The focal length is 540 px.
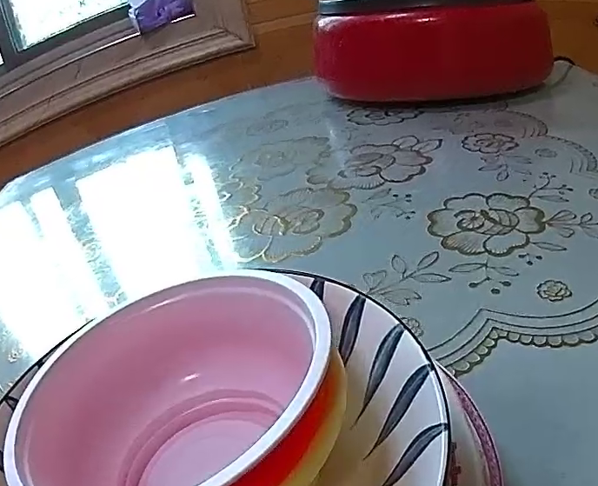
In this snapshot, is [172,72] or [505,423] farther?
[172,72]

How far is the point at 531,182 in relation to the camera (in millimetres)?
418

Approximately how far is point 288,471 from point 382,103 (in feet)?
2.044

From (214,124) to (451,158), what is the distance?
395 millimetres

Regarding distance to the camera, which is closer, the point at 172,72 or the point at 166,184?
the point at 166,184

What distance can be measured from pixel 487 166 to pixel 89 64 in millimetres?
1305

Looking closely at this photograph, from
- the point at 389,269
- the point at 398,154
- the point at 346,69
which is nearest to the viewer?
the point at 389,269

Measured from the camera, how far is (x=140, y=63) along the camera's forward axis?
4.616 ft

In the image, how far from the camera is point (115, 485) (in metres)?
0.159

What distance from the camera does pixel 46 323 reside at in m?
0.406

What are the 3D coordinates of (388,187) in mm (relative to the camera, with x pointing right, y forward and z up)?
(74, 453, 49)

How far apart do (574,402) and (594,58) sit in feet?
5.440

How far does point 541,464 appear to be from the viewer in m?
0.195

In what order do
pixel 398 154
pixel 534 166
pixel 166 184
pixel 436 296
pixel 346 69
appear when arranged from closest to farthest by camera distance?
pixel 436 296 < pixel 534 166 < pixel 398 154 < pixel 166 184 < pixel 346 69

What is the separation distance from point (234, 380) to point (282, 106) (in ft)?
2.119

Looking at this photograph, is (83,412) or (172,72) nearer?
(83,412)

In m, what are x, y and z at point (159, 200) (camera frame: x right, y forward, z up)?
(-0.147, 0.558, 0.050)

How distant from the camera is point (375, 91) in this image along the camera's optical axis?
642 mm

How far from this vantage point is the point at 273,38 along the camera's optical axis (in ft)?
4.672

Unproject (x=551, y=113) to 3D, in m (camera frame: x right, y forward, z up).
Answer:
(0.277, 0.561, 0.165)

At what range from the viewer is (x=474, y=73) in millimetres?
595

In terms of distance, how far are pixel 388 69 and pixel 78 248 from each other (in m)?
0.395

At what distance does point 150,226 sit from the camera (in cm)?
50.6
